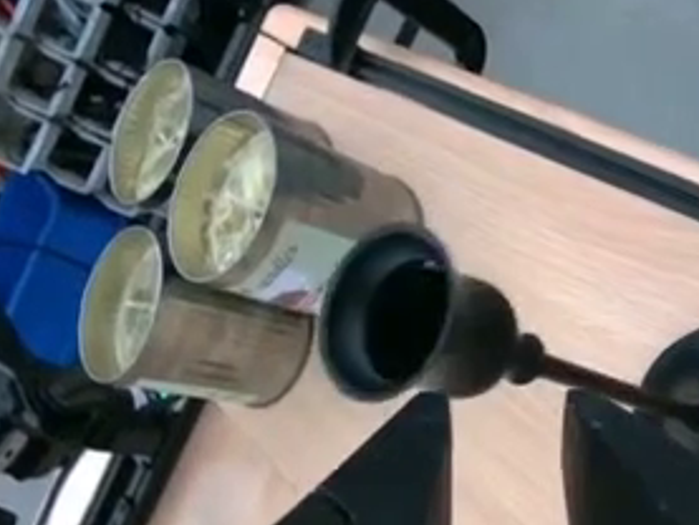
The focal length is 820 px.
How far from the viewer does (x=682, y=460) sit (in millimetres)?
79

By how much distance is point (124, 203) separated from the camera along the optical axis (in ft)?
1.354

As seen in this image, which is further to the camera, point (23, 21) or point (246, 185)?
point (23, 21)

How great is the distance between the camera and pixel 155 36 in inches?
87.59

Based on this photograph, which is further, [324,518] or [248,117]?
[248,117]

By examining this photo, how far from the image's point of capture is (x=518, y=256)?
336mm

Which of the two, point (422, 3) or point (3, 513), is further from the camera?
point (422, 3)

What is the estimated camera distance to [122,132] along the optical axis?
0.433 m

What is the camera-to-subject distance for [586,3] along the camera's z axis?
158.9 centimetres

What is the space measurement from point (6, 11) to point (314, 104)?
6.195ft

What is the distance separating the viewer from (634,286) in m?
0.292

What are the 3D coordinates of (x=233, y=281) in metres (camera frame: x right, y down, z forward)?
(-0.047, 0.008, 0.342)

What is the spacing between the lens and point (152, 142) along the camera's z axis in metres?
0.408

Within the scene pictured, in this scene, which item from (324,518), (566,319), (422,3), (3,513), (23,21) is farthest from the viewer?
(23,21)

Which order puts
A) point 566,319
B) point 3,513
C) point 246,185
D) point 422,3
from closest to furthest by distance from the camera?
1. point 566,319
2. point 246,185
3. point 3,513
4. point 422,3

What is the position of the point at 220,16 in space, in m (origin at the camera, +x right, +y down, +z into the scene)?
(-0.343, -0.666, 2.270)

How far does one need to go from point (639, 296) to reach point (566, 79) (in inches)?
54.58

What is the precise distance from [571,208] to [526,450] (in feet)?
0.393

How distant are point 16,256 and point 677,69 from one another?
1790 mm

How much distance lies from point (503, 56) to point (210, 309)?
1468 mm

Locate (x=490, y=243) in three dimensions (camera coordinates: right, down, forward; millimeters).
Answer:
(62, -8, 349)

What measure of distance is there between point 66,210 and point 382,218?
2021mm

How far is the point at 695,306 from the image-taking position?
0.272 m
